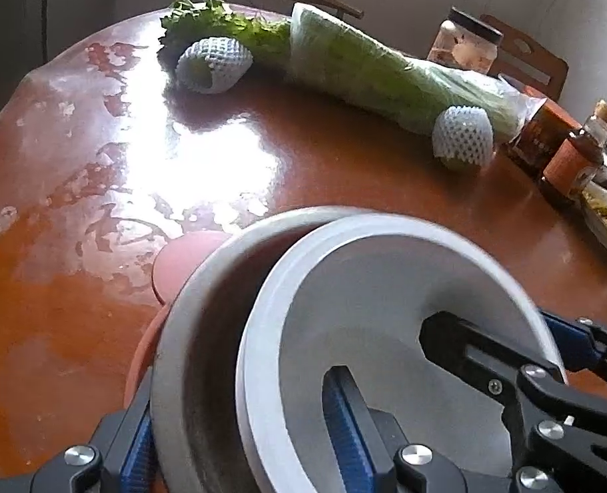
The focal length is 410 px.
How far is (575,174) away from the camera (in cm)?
41.9

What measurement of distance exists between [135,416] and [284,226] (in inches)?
2.84

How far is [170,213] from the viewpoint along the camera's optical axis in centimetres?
23.4

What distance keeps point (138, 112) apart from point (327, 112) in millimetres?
184

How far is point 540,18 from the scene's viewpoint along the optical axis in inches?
48.98

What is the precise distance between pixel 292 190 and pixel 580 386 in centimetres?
27.0

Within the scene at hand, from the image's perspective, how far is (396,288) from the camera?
0.137 meters

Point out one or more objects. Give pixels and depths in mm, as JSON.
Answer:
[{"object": "round reddish-brown wooden table", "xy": [66, 272], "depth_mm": 183}, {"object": "white inner bowl", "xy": [388, 285], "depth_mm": 136}]

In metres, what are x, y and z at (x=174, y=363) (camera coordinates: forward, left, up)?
(0.095, 0.032, -0.029)

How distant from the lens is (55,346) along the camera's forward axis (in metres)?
0.155

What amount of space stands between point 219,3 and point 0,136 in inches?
9.85

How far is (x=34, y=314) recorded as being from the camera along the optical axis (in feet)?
0.527

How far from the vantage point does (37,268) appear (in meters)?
0.178

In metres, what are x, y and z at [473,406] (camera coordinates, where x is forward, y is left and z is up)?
(0.130, -0.062, -0.055)

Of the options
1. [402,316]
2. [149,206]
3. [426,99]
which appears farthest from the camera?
[426,99]

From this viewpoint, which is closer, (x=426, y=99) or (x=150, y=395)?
(x=150, y=395)

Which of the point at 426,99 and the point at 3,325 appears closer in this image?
the point at 3,325

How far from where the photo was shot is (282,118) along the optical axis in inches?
14.00
